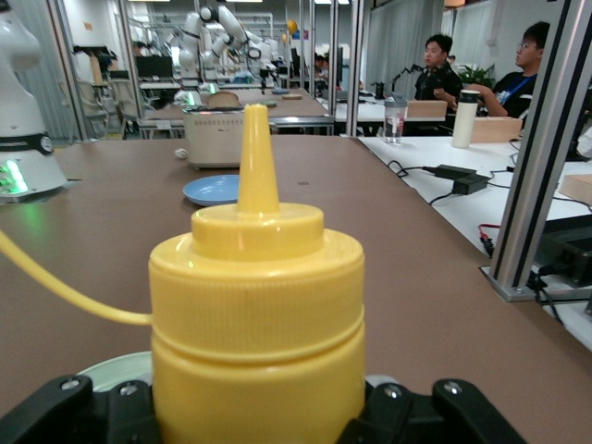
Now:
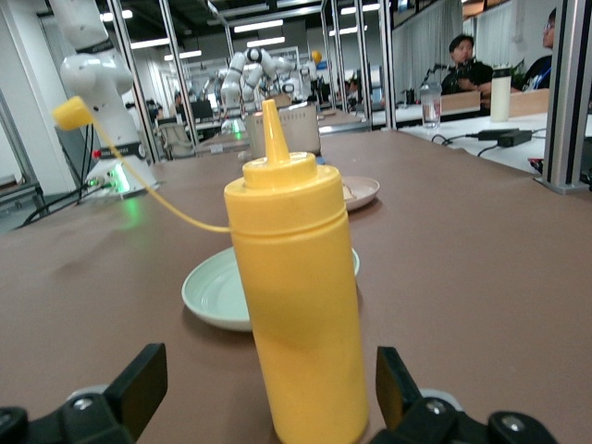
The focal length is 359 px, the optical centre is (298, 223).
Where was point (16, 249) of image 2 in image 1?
out of view
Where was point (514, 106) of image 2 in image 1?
[477, 132]
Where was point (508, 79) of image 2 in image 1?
[474, 104]
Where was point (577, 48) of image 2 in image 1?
[548, 146]
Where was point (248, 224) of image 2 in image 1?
moved
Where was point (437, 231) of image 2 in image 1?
hidden
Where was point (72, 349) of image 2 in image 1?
out of view
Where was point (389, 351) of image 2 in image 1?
on the gripper
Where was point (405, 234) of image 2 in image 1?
hidden
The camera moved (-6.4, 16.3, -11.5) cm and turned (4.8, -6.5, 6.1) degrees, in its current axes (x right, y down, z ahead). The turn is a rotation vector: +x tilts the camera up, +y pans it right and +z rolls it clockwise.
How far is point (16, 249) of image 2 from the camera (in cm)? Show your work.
Match in image 1: out of view, so can't triangulate
Depth by eye: about 70.9 cm
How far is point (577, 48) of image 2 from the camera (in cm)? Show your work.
Match in image 1: (548, 146)
Lens distortion: small
Without the rotation = (548, 146) rotated by (-4.8, 6.5, -6.1) degrees = (599, 141)
Disparity in y = 141 - 48 = 93 px
Pixels from centre = 141 - 223 = -82 px
Depth = (focal length * move down - pixels from centre * move ahead) / disparity = (359 * 16.3 - (-82) * (-11.5)) / 93 = (5851.7 - 943) / 93 = 4908.7 / 93 = 52.8 cm
